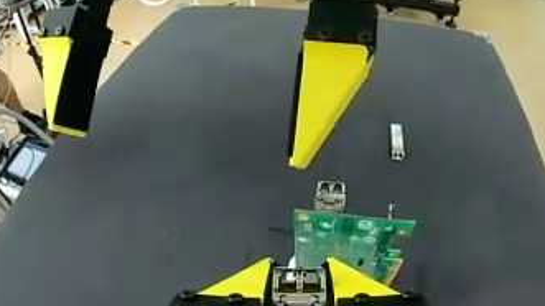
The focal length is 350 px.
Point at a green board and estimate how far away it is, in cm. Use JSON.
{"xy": [325, 234], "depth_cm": 19.5}
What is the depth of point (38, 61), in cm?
129.2
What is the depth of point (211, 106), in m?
0.468
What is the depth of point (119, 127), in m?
0.435
